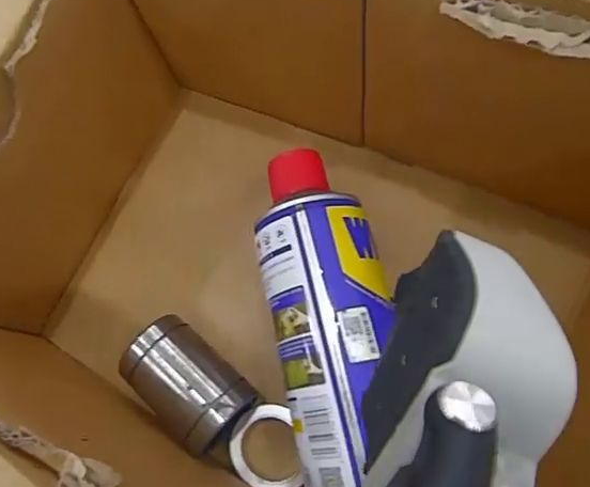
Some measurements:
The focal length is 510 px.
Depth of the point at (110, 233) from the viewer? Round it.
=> 0.36 m
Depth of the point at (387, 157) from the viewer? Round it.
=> 0.35 m
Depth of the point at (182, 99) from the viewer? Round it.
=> 0.38 m
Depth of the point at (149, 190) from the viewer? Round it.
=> 0.37 m
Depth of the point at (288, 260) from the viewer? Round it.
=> 0.28 m
